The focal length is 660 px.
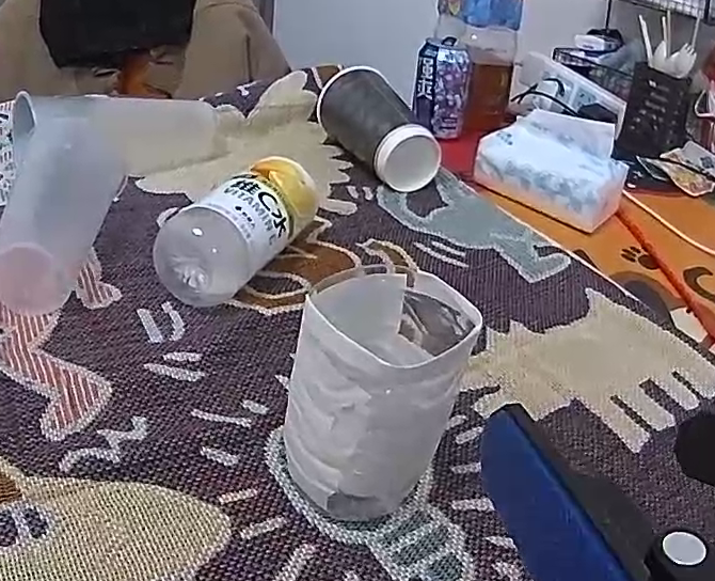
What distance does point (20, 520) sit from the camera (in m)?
0.251

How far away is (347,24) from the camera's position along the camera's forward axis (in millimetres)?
1687

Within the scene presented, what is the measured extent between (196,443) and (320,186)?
334 mm

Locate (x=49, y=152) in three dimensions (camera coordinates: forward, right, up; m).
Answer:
(0.423, -0.217, 0.098)

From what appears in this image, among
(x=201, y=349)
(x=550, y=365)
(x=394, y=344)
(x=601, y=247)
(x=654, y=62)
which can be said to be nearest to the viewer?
(x=394, y=344)

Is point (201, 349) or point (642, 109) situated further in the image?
point (642, 109)

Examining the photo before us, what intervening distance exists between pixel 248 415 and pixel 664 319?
315mm

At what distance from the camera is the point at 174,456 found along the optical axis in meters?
0.304

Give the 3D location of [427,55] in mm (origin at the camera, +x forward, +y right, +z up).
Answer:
(725, 88, 268)

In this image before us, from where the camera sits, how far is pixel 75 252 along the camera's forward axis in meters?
0.384

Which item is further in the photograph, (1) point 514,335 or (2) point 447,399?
(1) point 514,335

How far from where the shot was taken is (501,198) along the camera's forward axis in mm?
652

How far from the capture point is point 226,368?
0.368 m

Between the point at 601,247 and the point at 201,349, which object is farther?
the point at 601,247

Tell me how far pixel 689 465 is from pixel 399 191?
476 mm

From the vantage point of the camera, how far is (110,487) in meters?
0.281

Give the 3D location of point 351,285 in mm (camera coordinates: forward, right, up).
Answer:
(279, -2, 2)

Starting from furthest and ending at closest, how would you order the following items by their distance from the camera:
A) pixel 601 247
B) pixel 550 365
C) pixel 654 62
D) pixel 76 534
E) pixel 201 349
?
1. pixel 654 62
2. pixel 601 247
3. pixel 550 365
4. pixel 201 349
5. pixel 76 534

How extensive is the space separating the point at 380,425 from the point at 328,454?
1.13 inches

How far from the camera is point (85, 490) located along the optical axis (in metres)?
0.277

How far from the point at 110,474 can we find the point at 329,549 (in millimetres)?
108

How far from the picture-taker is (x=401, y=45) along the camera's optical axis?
60.41 inches

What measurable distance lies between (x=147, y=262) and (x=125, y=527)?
9.05 inches
